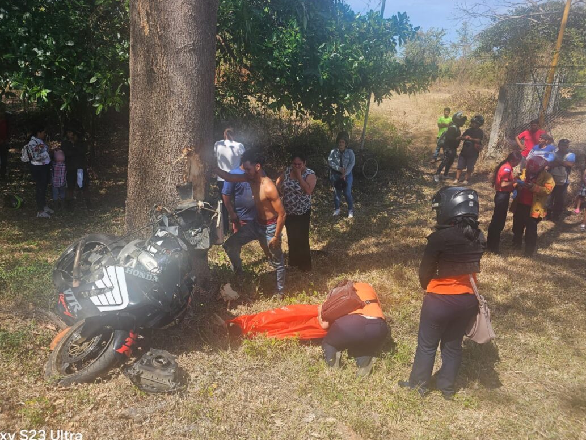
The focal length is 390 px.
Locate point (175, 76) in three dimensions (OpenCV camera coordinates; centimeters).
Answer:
(-114, -138, 379)

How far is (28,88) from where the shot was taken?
610 centimetres

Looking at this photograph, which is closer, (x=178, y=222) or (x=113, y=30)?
(x=178, y=222)

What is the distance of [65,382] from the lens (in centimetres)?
301

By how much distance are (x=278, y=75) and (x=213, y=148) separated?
3.21 meters

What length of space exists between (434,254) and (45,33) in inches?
265

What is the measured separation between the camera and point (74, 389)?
300cm

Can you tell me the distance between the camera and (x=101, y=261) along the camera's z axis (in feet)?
11.8

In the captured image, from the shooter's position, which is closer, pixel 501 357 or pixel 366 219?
pixel 501 357

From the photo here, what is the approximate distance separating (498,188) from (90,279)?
5695 millimetres

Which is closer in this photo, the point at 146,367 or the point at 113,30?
the point at 146,367

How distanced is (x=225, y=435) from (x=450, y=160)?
9.49 meters

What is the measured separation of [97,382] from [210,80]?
3.01 metres

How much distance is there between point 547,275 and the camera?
5.98 meters

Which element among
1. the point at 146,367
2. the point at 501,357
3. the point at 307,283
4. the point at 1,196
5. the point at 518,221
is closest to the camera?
the point at 146,367

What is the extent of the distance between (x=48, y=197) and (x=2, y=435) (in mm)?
7005

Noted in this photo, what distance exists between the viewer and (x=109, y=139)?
40.8 feet

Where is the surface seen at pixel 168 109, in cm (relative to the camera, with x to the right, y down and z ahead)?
(-122, -108, 384)

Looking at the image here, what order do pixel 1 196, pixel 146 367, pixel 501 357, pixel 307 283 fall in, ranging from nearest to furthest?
pixel 146 367 < pixel 501 357 < pixel 307 283 < pixel 1 196

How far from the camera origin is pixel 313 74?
674cm

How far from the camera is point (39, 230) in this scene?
21.7 feet

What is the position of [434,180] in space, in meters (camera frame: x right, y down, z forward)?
(3.79, -1.05, 10.76)

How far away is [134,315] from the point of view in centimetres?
320
